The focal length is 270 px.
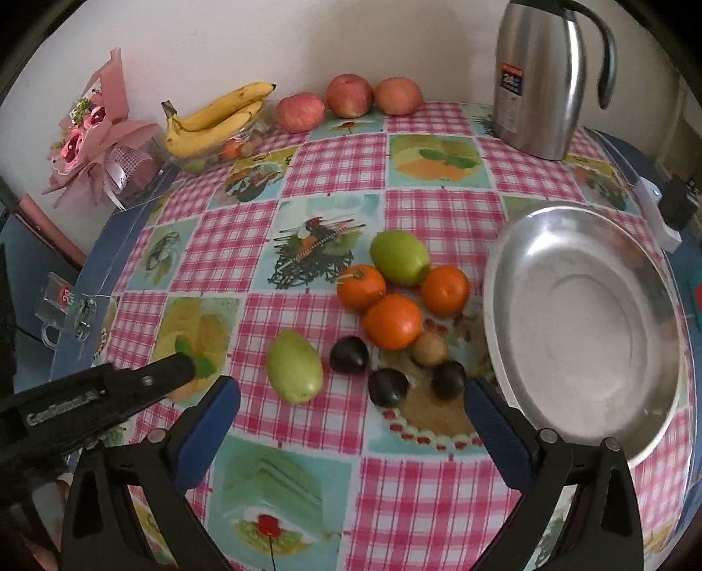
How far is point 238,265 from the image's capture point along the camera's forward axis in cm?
26.7

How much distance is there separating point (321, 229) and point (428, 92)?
1.106 feet

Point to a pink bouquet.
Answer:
(92, 136)

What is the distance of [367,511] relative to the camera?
0.145 m

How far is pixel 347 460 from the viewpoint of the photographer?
6.54 inches

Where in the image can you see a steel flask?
(538, 79)

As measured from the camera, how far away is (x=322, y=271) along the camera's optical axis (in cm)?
24.0

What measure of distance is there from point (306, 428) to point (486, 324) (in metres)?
0.145

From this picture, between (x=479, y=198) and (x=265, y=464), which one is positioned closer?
(x=265, y=464)

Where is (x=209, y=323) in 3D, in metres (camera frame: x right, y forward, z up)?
(-0.139, 0.241, -0.021)

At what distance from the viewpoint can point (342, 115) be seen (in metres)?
0.360

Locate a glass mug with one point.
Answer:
(62, 303)

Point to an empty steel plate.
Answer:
(584, 334)

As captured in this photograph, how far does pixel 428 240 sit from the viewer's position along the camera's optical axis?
9.09 inches

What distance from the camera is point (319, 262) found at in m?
0.245

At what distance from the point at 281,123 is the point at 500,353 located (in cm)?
42.9

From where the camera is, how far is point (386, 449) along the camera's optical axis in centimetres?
16.5

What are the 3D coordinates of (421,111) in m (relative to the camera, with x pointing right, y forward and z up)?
(0.116, 0.344, 0.308)

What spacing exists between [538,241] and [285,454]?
0.905 feet

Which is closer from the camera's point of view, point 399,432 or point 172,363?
point 172,363

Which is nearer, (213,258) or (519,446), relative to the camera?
(519,446)
